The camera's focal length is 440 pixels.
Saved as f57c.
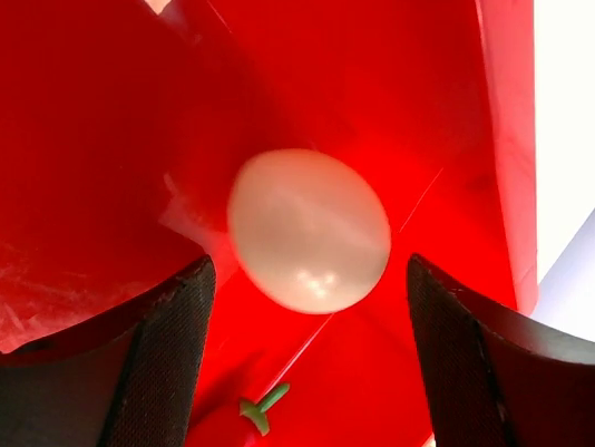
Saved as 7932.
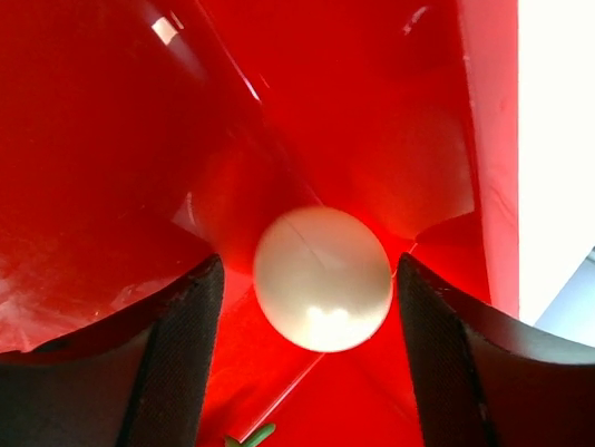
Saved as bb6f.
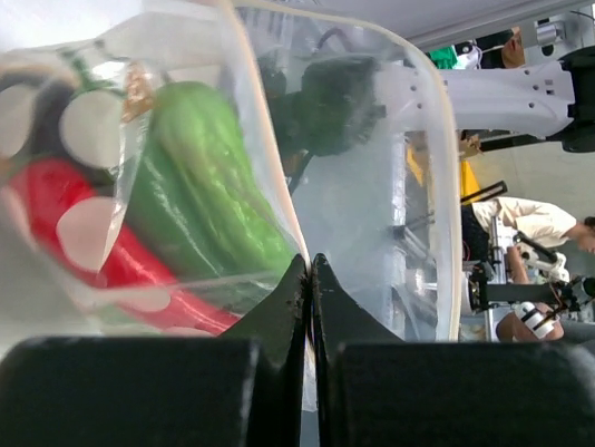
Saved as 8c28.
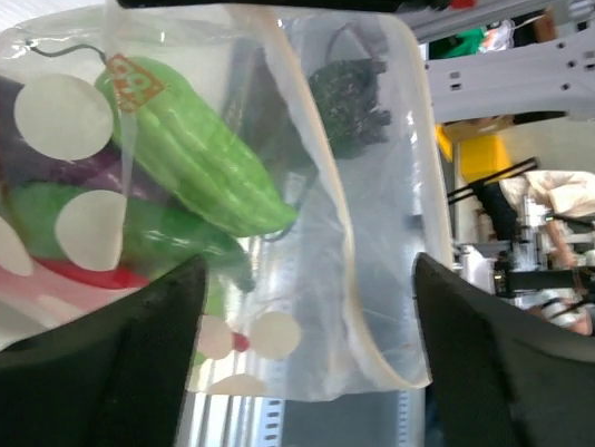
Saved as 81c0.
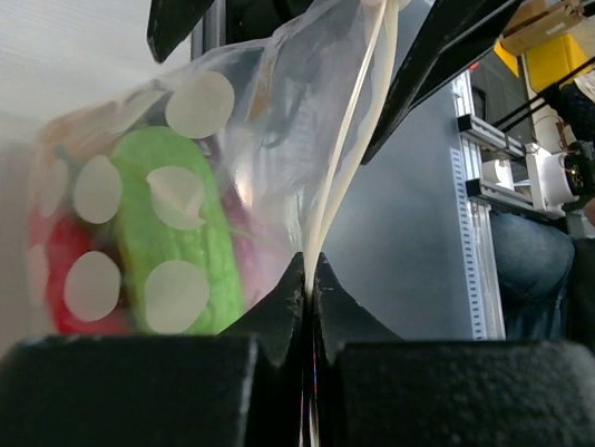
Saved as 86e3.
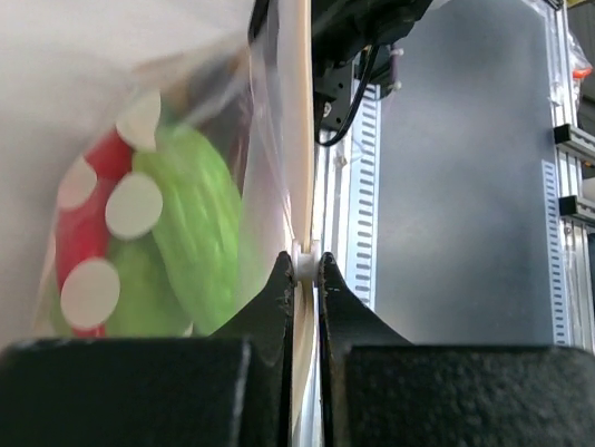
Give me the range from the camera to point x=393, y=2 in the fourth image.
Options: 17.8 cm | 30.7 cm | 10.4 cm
10.4 cm
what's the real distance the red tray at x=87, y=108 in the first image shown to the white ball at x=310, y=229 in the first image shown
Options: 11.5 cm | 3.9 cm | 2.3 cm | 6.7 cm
6.7 cm
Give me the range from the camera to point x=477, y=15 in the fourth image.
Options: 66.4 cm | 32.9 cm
66.4 cm
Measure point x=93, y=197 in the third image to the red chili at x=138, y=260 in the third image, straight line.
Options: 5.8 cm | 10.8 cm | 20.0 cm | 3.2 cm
3.2 cm
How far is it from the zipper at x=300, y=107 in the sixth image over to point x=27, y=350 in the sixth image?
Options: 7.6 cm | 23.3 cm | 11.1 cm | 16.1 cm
11.1 cm
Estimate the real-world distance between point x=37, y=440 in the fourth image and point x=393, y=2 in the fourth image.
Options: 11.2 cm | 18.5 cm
11.2 cm
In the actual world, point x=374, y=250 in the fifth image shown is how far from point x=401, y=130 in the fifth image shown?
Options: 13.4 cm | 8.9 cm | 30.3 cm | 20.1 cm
20.1 cm
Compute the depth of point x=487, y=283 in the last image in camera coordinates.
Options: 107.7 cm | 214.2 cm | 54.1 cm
54.1 cm
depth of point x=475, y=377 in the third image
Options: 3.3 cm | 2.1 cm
3.3 cm
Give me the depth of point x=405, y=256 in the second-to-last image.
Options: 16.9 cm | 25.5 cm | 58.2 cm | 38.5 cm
58.2 cm
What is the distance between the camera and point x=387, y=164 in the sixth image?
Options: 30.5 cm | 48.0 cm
48.0 cm
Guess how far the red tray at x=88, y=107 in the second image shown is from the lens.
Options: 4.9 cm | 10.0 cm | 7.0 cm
10.0 cm
